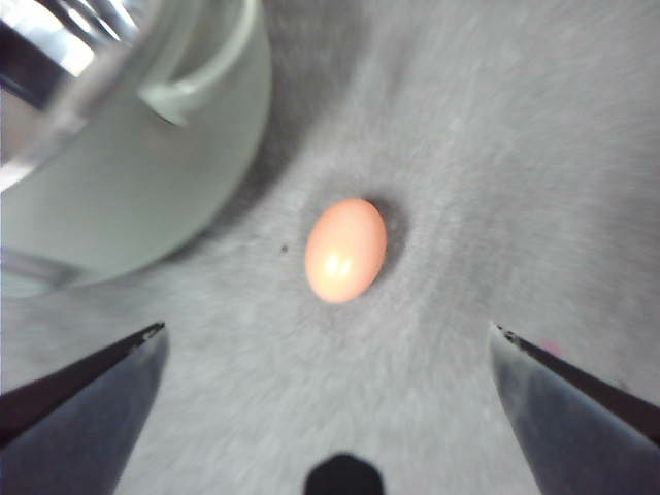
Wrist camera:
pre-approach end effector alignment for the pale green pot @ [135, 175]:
left by 4 inches / up by 1 inch
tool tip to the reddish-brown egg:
5 inches
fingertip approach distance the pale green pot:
4 inches
